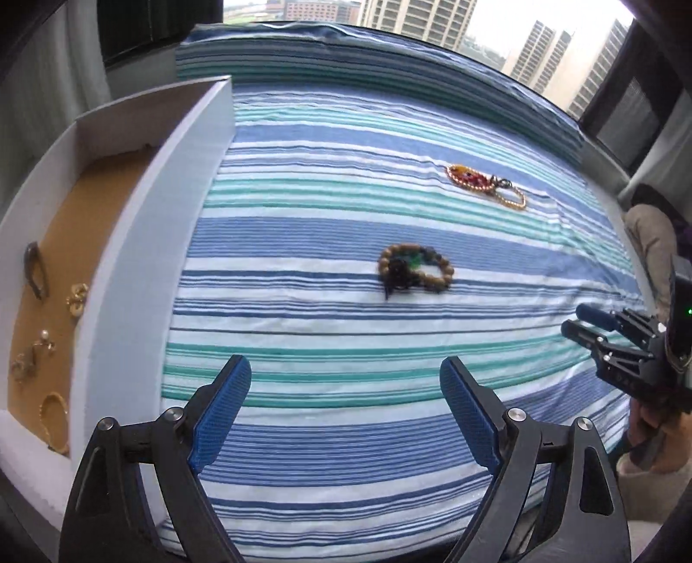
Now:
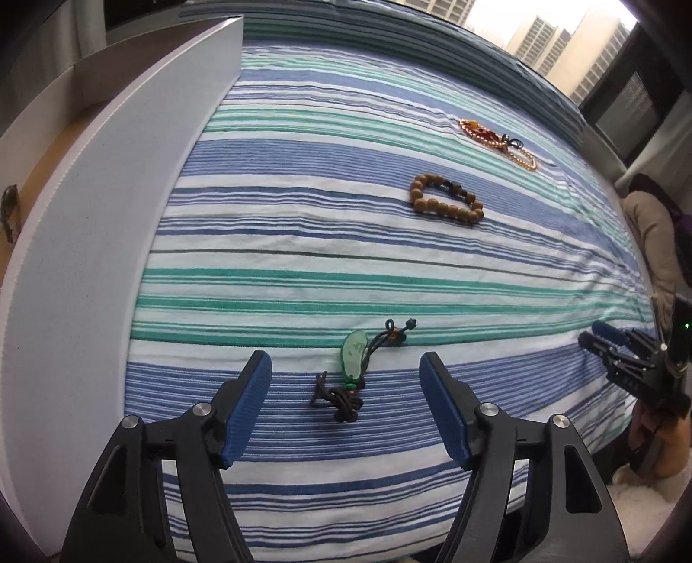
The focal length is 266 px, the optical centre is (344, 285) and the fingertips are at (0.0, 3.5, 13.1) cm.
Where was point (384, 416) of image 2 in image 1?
[352, 457]
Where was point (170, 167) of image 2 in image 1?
[178, 248]
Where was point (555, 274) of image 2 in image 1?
[531, 323]
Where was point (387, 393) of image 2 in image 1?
[355, 442]
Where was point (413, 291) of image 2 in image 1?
[381, 360]
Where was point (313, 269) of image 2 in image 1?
[298, 346]
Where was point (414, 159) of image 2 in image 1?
[393, 225]
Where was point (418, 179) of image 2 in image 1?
[392, 249]
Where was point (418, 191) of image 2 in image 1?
[389, 263]
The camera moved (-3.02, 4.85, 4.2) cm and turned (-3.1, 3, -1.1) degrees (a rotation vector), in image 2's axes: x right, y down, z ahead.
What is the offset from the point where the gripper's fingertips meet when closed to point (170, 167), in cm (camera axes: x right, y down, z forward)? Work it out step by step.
Same point in image 1: (178, 248)
Lens distortion: too large to triangulate
Estimated depth ≈ 16.2 cm
Right of the camera ≈ -13.8 cm
Down from the camera ≈ -9.3 cm
From the fingertips = (right, down, depth) - fingertips = (-13.8, -9.3, 16.2) - (0.0, 3.5, 13.1) = (-13.8, -12.8, 3.1) cm
Between the fingers? no
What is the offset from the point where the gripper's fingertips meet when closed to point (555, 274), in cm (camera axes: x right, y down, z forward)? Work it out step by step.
Same point in image 1: (531, 323)
Lens distortion: too large to triangulate
Estimated depth ≈ 23.5 cm
Right of the camera ≈ 24.3 cm
Down from the camera ≈ -1.3 cm
From the fingertips = (right, down, depth) - fingertips = (24.3, -1.3, 23.5) - (0.0, 3.5, 13.1) = (24.3, -4.8, 10.4) cm
Between the fingers? no
